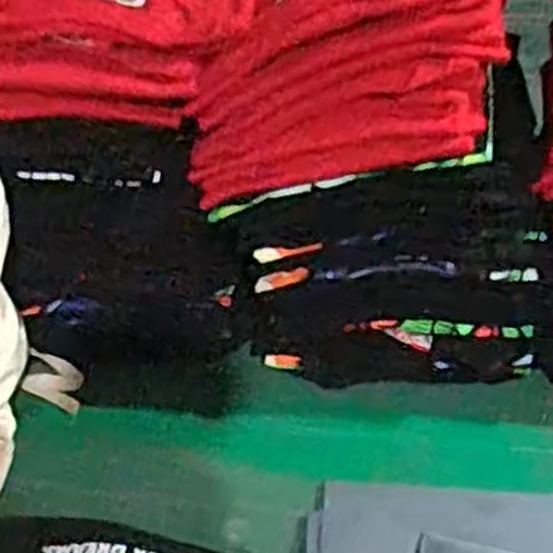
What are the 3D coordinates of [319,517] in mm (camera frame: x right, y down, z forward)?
(34, 188, 715)

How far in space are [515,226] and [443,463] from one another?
194 mm

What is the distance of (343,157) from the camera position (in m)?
0.68

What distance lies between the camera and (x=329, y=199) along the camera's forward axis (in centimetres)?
70.4

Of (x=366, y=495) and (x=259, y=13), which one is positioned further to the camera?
(x=366, y=495)

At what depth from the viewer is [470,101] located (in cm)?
64.2

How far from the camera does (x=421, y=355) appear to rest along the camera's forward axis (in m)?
0.79

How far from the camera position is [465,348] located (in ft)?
2.55

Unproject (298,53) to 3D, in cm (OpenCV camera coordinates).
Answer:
(1.4, -15.0, 64.1)

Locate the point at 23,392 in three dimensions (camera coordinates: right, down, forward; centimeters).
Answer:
(-22.4, 10.3, 80.9)

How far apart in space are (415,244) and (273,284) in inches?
4.53

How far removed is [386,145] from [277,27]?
4.46 inches

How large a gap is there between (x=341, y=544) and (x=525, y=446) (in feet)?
0.57

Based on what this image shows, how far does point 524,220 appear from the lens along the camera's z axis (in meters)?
0.71

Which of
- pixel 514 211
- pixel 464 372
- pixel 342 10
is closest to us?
pixel 342 10

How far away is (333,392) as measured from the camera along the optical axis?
2.677ft

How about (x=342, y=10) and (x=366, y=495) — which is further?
(x=366, y=495)

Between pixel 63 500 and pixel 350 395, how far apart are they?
26.0 centimetres

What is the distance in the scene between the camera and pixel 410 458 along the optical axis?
0.74m

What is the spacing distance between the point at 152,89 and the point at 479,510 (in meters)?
0.40

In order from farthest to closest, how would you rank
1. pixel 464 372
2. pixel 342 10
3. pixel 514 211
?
pixel 464 372, pixel 514 211, pixel 342 10

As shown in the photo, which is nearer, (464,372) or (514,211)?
(514,211)

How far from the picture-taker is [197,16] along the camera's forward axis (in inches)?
25.95
